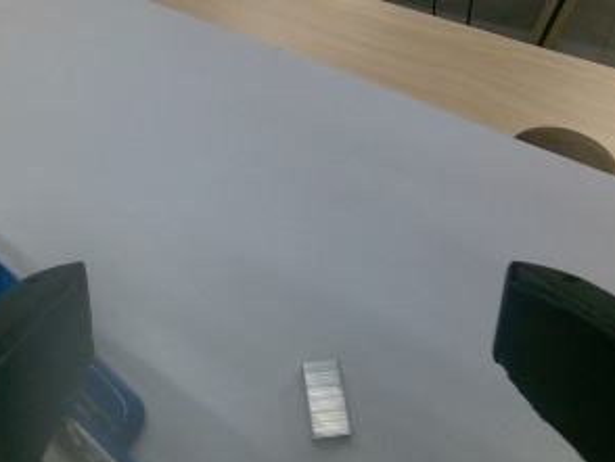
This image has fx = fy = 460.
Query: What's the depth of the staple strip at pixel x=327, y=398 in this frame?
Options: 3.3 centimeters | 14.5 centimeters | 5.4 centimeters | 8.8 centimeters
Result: 14.5 centimeters
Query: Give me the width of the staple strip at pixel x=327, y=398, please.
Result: 1.1 centimeters.
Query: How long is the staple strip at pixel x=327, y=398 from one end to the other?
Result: 2.3 centimeters.
